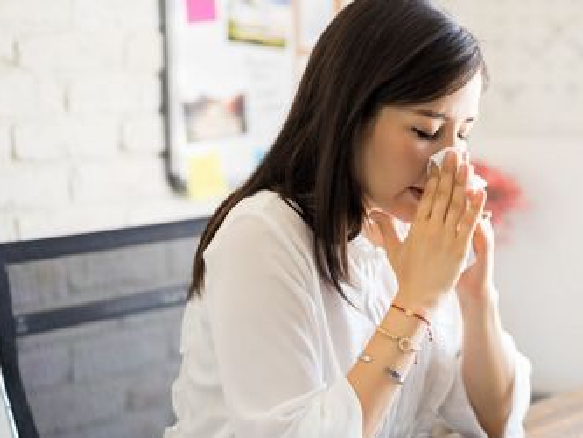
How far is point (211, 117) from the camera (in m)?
2.51
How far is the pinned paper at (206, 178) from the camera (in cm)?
250.4
